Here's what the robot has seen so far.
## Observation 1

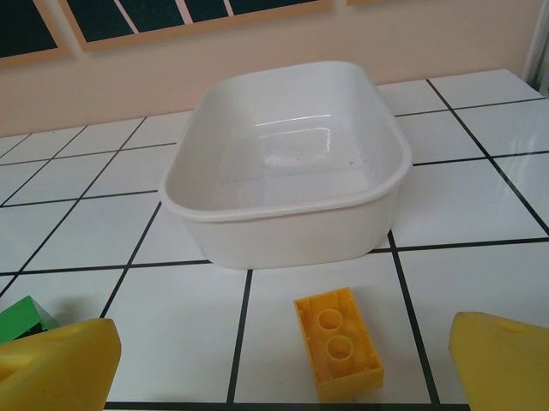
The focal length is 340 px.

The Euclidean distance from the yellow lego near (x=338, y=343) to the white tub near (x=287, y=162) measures 20.7 cm.
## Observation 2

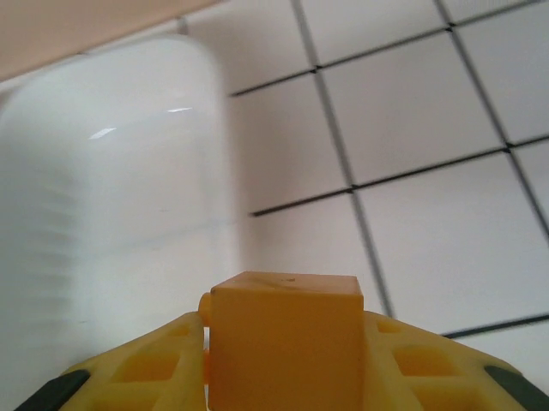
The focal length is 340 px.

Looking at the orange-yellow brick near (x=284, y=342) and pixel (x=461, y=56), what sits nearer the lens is the orange-yellow brick near (x=284, y=342).
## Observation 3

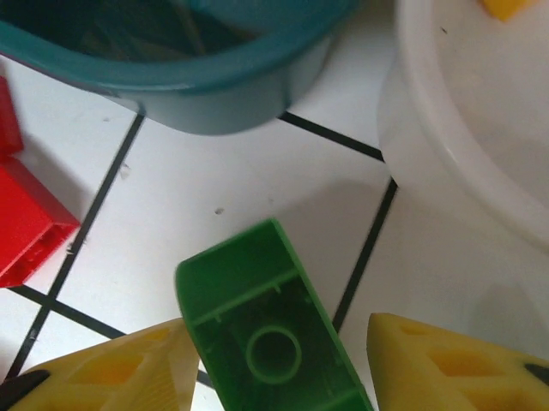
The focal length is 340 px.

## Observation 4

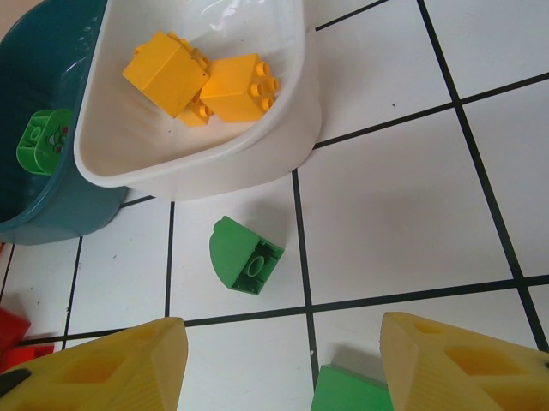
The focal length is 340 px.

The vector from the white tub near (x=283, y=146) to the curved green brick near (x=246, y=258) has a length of 6.4 cm.
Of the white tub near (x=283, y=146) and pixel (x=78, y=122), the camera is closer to the white tub near (x=283, y=146).
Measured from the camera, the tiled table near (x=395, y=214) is 18.2 cm away.
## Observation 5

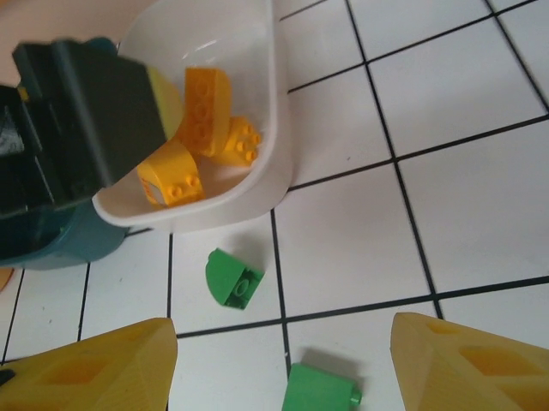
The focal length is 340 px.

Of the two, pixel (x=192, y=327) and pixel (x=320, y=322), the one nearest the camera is pixel (x=320, y=322).
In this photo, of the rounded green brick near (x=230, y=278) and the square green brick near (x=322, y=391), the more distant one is the rounded green brick.
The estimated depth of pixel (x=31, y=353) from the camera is 32.1 cm.
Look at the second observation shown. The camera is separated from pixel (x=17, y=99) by 22.3 cm.
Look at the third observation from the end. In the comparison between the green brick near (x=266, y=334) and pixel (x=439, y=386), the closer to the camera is pixel (x=439, y=386).
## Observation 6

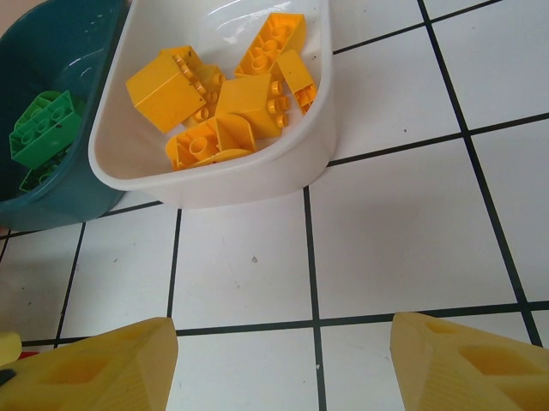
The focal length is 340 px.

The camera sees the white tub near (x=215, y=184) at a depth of 19.7 cm.
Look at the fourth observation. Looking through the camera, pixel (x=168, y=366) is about 8.0 cm away.
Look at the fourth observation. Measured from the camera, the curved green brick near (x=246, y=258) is 17.7 cm away.
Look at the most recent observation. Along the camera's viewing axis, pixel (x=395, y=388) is 16.2 cm out.
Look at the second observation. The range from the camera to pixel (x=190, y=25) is 29.3 cm.
